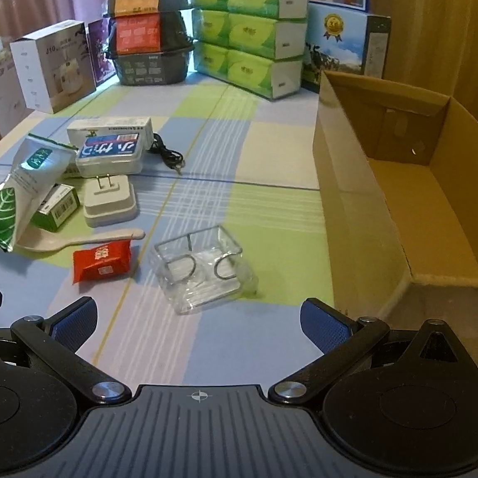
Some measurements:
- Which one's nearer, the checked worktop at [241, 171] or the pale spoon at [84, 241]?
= pale spoon
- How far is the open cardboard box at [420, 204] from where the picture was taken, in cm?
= 34.7
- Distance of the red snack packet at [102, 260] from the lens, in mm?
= 288
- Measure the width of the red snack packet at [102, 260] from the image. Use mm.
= 34
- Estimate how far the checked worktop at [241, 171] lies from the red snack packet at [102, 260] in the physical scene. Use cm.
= 22.4
